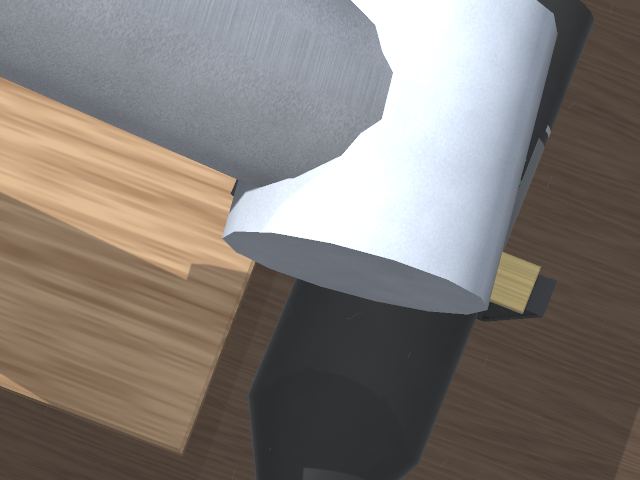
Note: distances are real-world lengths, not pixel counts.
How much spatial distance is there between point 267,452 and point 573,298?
0.977 m

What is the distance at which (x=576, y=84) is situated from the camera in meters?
1.894

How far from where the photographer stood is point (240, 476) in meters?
1.815

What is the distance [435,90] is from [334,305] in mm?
320

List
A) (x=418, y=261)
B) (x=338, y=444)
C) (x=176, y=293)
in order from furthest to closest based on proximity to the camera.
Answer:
(x=176, y=293) > (x=338, y=444) > (x=418, y=261)

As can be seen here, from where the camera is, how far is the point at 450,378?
934mm

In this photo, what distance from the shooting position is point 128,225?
1048 millimetres

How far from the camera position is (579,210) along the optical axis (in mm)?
1873

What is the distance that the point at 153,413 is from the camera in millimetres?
1032

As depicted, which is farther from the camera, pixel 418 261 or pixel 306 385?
pixel 306 385

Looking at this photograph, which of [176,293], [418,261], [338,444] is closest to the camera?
[418,261]

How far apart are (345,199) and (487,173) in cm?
4.8

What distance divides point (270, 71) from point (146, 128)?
0.041 metres

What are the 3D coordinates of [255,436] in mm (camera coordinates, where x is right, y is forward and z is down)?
(-30, 928, 92)

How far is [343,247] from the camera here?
59.4cm

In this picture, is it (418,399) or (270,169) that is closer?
(270,169)

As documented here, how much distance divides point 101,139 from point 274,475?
0.770 ft

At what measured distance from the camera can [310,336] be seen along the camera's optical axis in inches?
35.89

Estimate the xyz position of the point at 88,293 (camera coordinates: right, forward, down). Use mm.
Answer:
(-122, 1041, 28)

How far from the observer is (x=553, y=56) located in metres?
0.938

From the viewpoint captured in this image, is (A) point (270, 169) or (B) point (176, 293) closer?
(A) point (270, 169)

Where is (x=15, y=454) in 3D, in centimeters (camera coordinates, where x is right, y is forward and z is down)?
(-27.9, 180.9, 19.6)

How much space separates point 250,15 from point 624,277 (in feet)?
4.366
